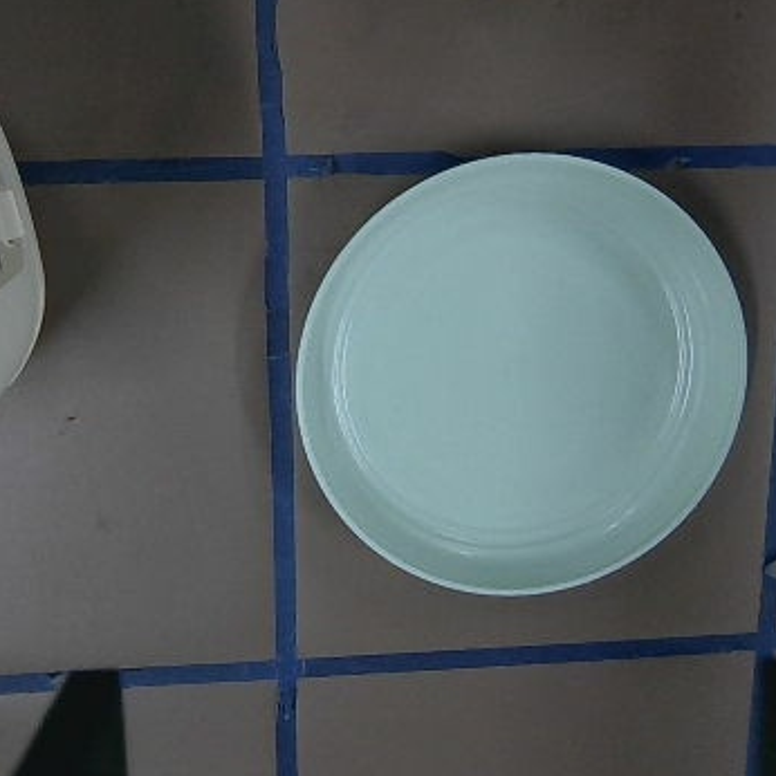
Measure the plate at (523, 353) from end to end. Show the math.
True size: about 20.2 cm
Opposite edges: (297, 374), (745, 374)
Size in pixels = 745 - 297 = 448 px
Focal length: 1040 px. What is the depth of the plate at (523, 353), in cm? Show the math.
Depth = focal length * true size / size in pixels = 1040 * 20.2 / 448 = 46.9 cm
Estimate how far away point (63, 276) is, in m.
0.454
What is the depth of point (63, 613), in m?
0.486
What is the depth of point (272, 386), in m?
0.472
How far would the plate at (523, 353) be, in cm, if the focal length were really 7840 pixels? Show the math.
Depth = focal length * true size / size in pixels = 7840 * 20.2 / 448 = 353.5 cm
